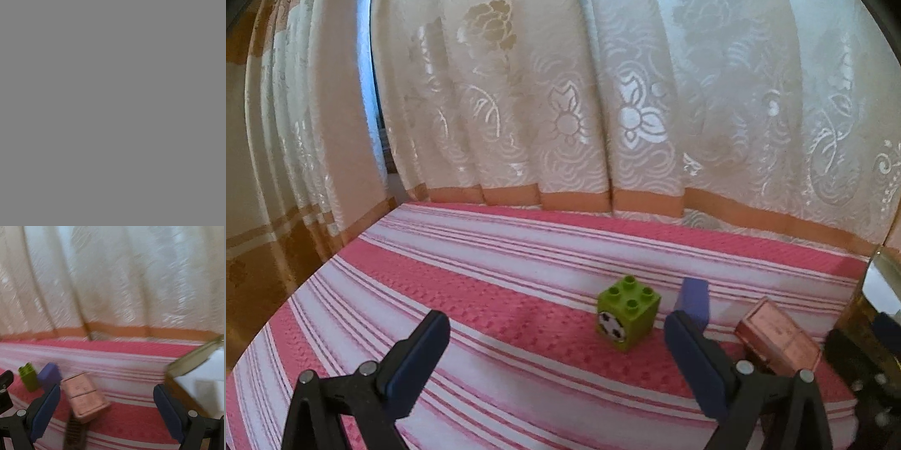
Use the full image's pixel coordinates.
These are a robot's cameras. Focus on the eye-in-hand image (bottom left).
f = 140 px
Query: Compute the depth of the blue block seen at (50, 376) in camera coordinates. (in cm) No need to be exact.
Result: 19 cm.
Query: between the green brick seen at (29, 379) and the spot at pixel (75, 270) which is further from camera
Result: The spot at pixel (75, 270).
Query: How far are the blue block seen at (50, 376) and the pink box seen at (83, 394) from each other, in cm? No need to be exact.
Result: 7 cm.
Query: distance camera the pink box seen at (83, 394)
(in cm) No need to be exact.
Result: 16 cm.
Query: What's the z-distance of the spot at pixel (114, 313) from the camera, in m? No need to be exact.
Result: 0.30 m.
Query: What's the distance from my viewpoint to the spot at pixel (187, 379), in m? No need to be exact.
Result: 0.19 m.
